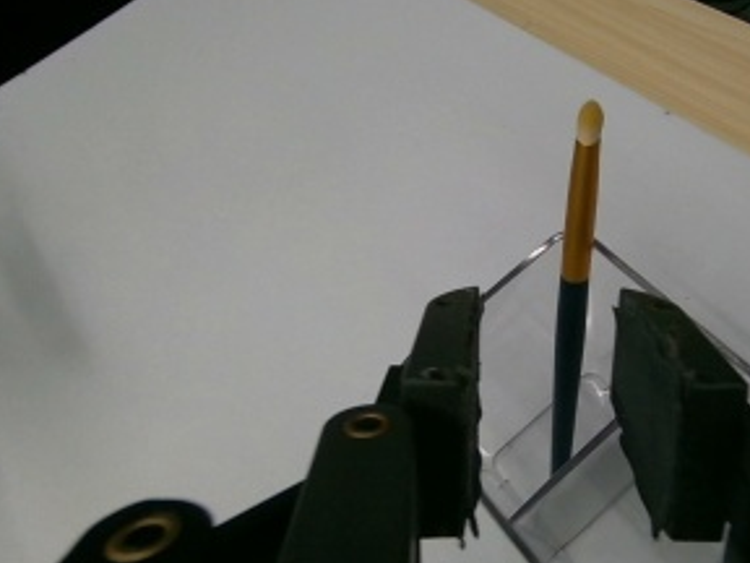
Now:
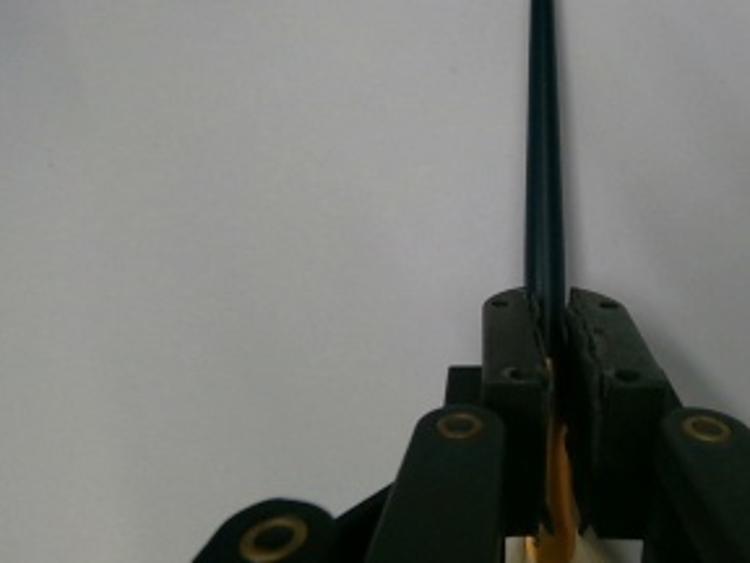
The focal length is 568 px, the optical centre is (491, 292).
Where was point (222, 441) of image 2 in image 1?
out of view
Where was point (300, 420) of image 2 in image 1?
out of view
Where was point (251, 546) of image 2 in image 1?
on the gripper
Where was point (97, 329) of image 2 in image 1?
out of view
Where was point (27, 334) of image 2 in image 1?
out of view
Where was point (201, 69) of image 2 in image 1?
out of view
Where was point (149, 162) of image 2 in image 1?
out of view
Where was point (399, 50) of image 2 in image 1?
out of view
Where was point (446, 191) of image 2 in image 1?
out of view
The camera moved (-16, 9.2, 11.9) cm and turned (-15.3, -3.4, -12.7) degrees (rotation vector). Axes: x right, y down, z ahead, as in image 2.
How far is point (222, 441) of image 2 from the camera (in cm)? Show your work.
In image 1: out of view, so can't triangulate
Estimated depth ≈ 12.6 cm
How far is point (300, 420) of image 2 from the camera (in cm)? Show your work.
In image 1: out of view, so can't triangulate
Estimated depth ≈ 12.3 cm
